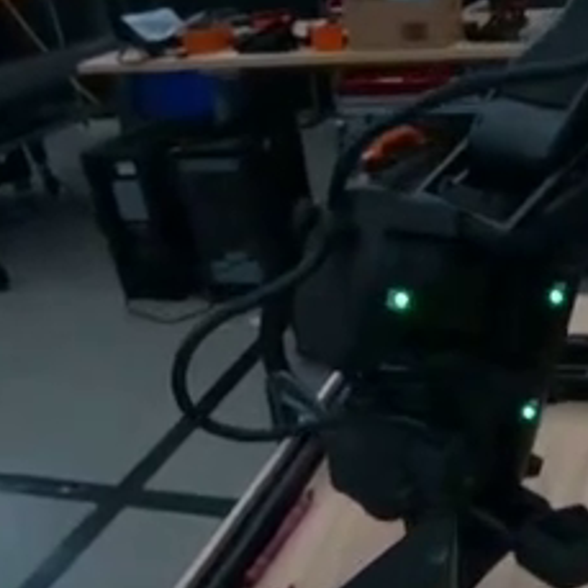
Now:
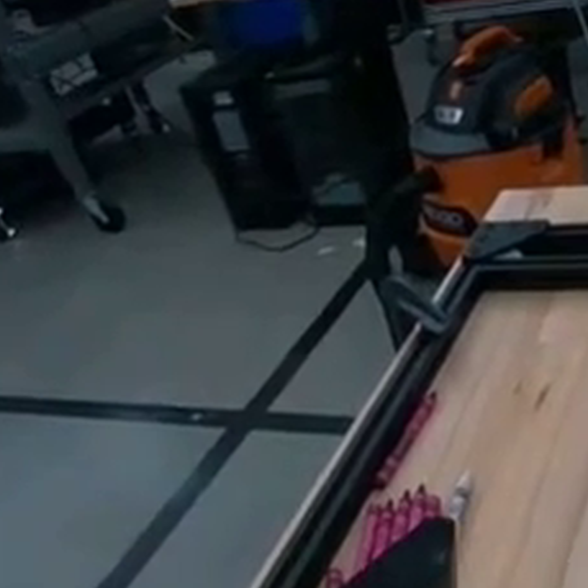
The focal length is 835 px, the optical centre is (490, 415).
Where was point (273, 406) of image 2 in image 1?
[149, 484]
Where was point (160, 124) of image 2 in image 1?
[56, 186]
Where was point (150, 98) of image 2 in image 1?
[47, 159]
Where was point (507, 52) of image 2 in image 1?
[413, 151]
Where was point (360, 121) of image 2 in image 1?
[265, 203]
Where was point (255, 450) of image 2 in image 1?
[127, 528]
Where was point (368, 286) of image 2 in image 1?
[260, 366]
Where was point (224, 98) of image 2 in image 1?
[127, 168]
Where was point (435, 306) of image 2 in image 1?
[319, 403]
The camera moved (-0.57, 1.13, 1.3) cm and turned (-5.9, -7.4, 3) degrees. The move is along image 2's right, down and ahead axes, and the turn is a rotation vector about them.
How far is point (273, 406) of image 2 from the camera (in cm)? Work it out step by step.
Match in image 1: (149, 484)
Lens distortion: small
Without the rotation = (149, 484) rotated by (5.9, 7.4, -3) degrees = (272, 411)
Disparity in y = 411 − 406 = 5 px, too small to triangulate
Depth ≈ 210.0 cm
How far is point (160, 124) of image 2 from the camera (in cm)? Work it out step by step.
Match in image 1: (56, 186)
Lens distortion: small
Without the rotation = (56, 186) rotated by (5.9, 7.4, -3) degrees = (161, 127)
Disparity in y = 127 − 124 = 3 px, too small to triangulate
Depth ≈ 407.1 cm
